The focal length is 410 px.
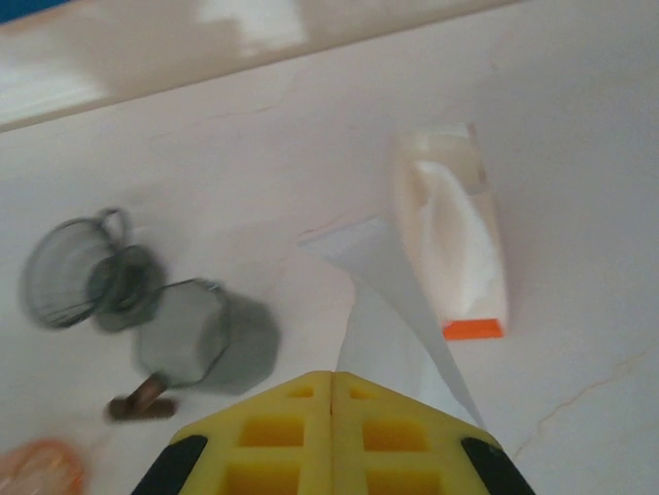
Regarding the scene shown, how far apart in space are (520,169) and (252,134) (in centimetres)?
28.9

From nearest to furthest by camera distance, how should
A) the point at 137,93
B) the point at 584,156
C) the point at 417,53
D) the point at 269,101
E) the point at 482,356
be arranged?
the point at 482,356 < the point at 584,156 < the point at 417,53 < the point at 269,101 < the point at 137,93

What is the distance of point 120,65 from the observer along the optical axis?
509mm

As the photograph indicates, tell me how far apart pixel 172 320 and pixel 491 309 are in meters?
0.249

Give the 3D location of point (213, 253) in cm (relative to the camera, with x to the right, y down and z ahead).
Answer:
(-12.1, 0.6, 43.1)

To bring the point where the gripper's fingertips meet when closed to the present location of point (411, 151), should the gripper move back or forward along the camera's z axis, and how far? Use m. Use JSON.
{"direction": "forward", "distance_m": 0.183}

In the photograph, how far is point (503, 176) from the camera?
37.7cm

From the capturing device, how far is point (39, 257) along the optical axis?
1.272 feet

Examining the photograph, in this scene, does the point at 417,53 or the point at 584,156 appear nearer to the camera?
the point at 584,156

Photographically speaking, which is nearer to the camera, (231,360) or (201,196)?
(231,360)

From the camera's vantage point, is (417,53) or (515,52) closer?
(515,52)

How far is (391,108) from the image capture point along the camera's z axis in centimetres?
43.3

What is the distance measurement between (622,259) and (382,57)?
316 millimetres

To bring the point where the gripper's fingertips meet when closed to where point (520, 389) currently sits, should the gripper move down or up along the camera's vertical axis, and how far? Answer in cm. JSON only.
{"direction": "down", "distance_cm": 7.8}

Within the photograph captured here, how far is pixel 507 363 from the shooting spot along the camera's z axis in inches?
12.81

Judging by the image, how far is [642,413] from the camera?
0.292 m

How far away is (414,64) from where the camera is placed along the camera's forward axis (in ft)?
1.454

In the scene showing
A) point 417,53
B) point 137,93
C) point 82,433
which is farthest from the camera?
point 137,93

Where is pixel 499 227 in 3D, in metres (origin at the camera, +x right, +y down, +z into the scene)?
(0.155, -0.018, 0.363)

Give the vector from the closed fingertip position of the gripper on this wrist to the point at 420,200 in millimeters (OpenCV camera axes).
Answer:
(64, -66, 190)

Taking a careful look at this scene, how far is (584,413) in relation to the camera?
0.988 feet

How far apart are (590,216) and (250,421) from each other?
371mm

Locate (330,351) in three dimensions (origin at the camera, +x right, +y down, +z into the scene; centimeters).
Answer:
(0.2, 9.3, 36.5)

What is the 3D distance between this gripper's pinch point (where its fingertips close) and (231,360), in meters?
0.315

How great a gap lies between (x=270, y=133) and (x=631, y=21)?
1.253ft

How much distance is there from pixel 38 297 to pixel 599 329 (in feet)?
1.613

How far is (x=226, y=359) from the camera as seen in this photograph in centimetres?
38.7
